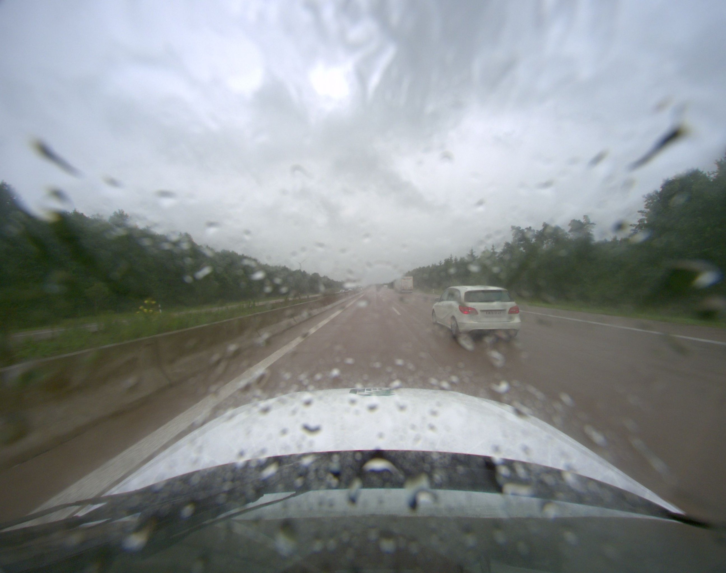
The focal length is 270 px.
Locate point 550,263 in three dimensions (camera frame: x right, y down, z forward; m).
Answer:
(26.41, -3.08, 39.41)

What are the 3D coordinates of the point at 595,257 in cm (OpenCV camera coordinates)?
(3087, -364, 3685)

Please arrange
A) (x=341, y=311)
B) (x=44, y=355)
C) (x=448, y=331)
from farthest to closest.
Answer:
(x=341, y=311) > (x=448, y=331) > (x=44, y=355)

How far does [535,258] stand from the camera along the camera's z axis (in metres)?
48.6

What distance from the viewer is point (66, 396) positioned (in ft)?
9.75

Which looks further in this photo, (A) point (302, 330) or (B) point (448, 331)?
(A) point (302, 330)

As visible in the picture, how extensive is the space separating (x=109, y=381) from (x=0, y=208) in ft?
182

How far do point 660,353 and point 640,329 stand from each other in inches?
168

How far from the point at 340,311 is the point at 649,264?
2911 cm

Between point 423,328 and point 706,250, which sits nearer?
point 423,328

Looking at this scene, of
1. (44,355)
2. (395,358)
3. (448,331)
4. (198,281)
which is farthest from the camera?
(198,281)

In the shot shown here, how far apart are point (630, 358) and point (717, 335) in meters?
5.28

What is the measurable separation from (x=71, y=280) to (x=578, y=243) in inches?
2784

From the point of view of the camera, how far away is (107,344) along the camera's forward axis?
3938 millimetres

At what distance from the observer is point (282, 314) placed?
395 inches

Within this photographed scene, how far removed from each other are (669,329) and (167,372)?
1379 centimetres

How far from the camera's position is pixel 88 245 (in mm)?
42187

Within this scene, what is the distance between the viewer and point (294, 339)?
315 inches

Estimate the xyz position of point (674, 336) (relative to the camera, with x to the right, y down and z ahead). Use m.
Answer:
(8.50, 1.42, 7.55)

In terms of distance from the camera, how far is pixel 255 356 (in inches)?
240

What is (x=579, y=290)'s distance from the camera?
32873 mm

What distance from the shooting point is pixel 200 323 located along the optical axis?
5.85 metres

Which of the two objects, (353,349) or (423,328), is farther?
(423,328)
